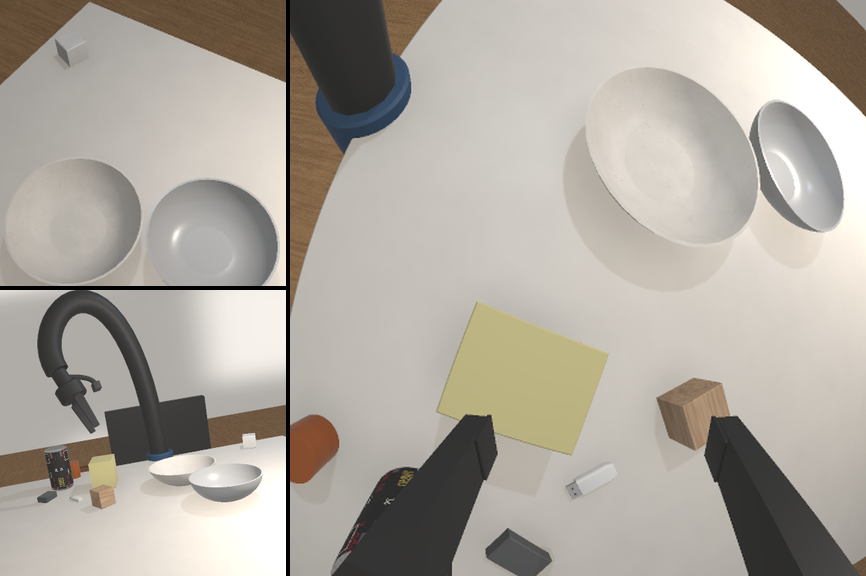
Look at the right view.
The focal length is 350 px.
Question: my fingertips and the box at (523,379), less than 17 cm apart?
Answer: yes

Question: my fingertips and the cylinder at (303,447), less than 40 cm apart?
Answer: yes

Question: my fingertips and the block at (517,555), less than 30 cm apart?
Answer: yes

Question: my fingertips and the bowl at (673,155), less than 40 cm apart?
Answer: yes

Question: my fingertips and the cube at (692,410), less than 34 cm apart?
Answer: yes

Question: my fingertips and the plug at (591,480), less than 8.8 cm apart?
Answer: no

